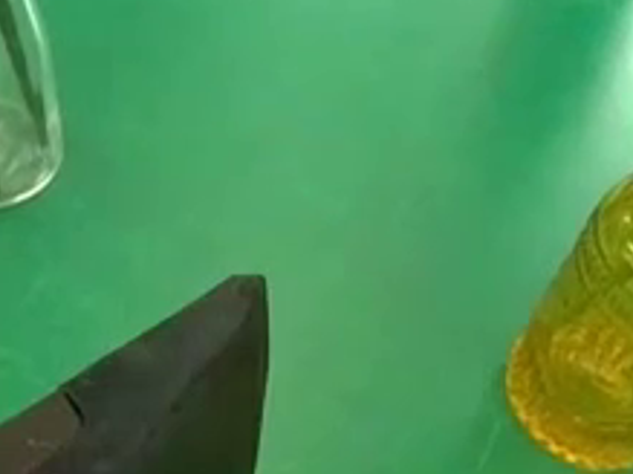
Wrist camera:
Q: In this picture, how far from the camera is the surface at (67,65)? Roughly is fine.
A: Looks like 411 mm.
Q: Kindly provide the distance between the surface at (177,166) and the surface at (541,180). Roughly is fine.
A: It's about 162 mm.
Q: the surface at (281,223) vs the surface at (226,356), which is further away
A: I'd go with the surface at (281,223).
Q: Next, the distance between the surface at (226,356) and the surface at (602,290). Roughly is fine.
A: About 213 mm apart.
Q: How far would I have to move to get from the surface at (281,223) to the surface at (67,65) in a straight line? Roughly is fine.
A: Close to 123 mm.
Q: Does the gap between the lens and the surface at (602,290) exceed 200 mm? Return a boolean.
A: true
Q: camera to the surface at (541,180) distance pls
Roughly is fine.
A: Roughly 420 mm.
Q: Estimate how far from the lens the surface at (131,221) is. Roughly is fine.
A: The camera is 365 mm from the surface at (131,221).
